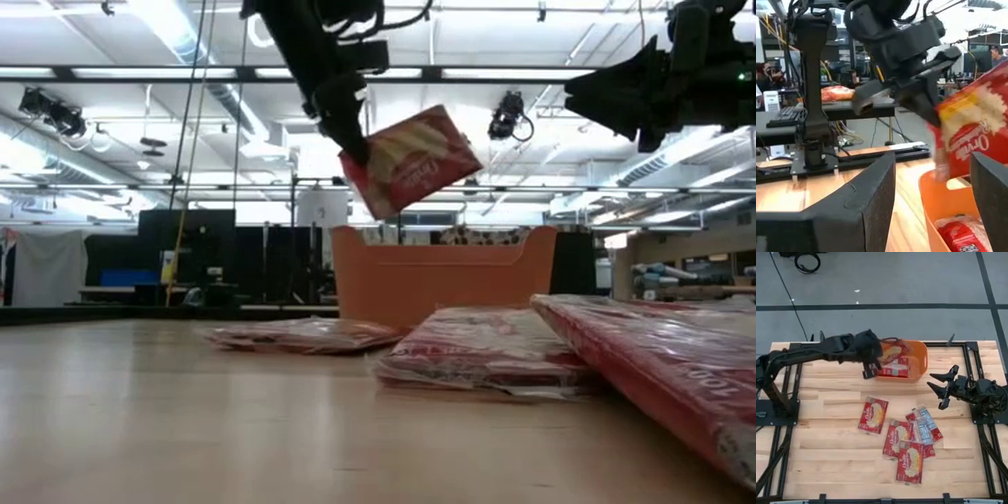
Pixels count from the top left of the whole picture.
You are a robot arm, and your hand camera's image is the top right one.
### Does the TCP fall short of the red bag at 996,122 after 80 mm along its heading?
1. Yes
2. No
1

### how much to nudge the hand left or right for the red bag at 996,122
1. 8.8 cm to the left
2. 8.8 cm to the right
2

